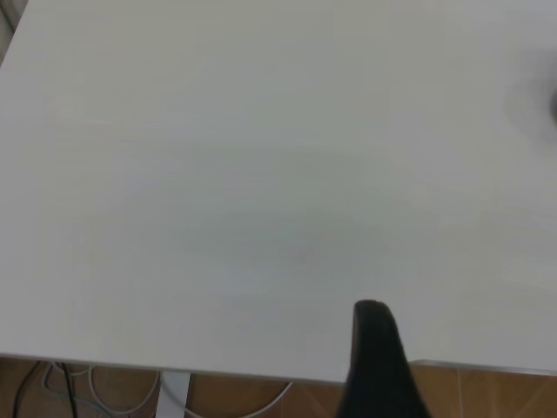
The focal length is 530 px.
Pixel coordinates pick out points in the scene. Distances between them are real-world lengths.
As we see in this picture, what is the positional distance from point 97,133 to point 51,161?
0.171 ft

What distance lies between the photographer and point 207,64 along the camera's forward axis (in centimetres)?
59.5

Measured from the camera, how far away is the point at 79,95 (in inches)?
22.44

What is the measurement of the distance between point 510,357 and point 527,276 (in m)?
0.080

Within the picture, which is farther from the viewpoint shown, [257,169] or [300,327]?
[257,169]

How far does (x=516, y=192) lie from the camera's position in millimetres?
541

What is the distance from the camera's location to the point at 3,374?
1.369 m

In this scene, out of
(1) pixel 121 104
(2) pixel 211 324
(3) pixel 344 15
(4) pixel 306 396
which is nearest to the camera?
(2) pixel 211 324

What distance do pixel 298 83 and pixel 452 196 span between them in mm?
205

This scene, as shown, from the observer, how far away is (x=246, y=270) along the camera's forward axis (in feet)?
1.621

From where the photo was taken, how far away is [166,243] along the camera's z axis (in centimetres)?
50.3

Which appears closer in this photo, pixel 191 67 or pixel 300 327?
pixel 300 327

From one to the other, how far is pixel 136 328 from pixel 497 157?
1.297 feet

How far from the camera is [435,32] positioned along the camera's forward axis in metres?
0.628

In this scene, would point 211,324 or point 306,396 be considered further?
point 306,396

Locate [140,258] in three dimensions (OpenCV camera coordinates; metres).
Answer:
(-0.133, 0.040, 0.495)

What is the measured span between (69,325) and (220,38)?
350mm

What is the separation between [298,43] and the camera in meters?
0.614

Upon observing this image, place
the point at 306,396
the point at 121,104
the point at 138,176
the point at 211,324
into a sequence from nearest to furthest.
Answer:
the point at 211,324 → the point at 138,176 → the point at 121,104 → the point at 306,396

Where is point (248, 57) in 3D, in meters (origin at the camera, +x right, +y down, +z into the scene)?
(-0.040, -0.178, 0.602)

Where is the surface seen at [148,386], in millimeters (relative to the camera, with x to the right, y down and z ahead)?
(-343, 432, 1356)

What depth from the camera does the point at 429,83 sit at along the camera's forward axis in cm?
59.6
